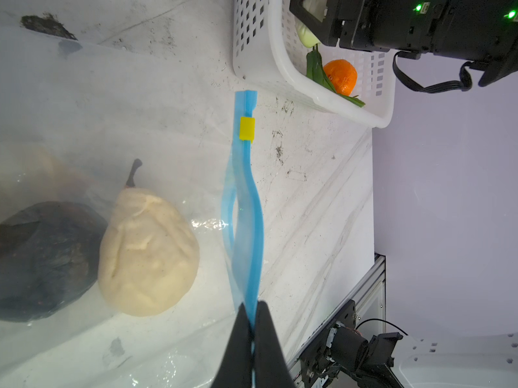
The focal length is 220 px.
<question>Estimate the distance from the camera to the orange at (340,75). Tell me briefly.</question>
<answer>Around 32.1 centimetres.</answer>
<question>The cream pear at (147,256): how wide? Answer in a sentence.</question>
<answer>It measures about 6.3 centimetres.</answer>
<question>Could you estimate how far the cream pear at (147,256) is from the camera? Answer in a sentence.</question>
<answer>The cream pear at (147,256) sits about 13.9 centimetres away.</answer>
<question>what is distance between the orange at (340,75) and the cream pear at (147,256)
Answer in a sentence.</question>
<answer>I'd say 33.1 centimetres.</answer>
